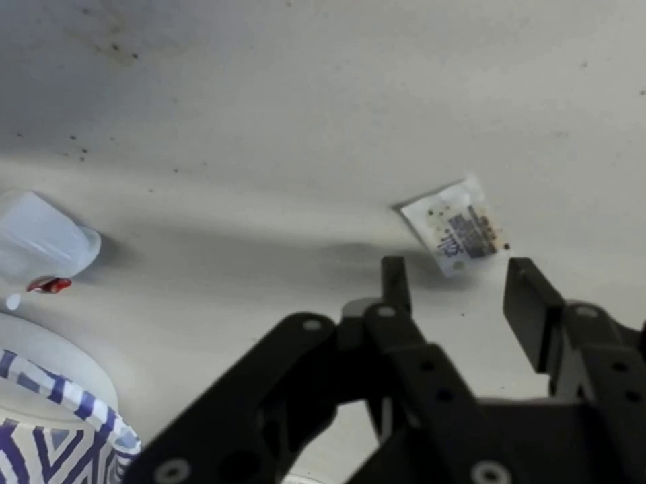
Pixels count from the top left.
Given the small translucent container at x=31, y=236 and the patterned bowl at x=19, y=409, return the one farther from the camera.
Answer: the patterned bowl
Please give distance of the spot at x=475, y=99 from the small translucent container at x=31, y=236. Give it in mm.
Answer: roughly 152 millimeters
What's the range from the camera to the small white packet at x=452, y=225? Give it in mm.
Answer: roughly 167 millimeters
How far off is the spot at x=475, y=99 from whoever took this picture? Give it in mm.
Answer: roughly 137 millimeters
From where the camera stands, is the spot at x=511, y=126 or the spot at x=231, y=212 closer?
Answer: the spot at x=511, y=126
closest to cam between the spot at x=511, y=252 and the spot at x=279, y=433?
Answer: the spot at x=279, y=433
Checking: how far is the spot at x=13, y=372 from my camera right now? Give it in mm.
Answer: roughly 197 millimeters
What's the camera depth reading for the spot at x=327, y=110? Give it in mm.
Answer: roughly 147 millimeters
